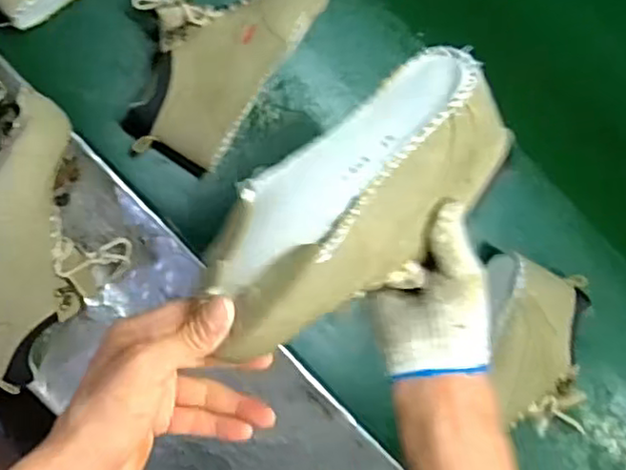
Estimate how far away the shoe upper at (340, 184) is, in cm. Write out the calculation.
Endpoints: (211, 360), (512, 135)
Actual span ≈ 26.2 cm
Span in pixels = √((512 − 211)² + (360 − 135)²) = 376 px
Focal length ≈ 650 px
Distance = focal length × actual span ÷ span in pixels = 650 × 26.2 ÷ 376 = 45.3 cm
